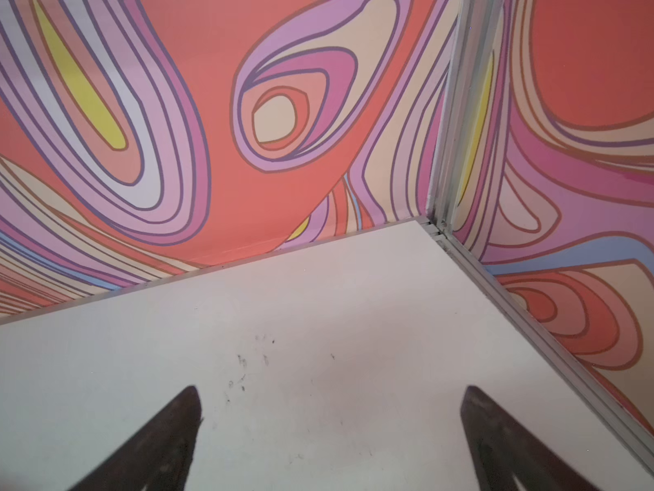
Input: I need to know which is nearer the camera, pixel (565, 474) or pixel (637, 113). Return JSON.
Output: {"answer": "pixel (565, 474)"}
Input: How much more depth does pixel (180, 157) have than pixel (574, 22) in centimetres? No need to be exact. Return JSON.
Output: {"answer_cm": 13}
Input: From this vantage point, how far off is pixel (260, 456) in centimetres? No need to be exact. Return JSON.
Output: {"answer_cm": 24}
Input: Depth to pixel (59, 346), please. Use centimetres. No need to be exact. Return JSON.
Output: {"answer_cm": 34}
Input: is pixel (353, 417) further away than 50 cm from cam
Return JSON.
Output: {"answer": false}
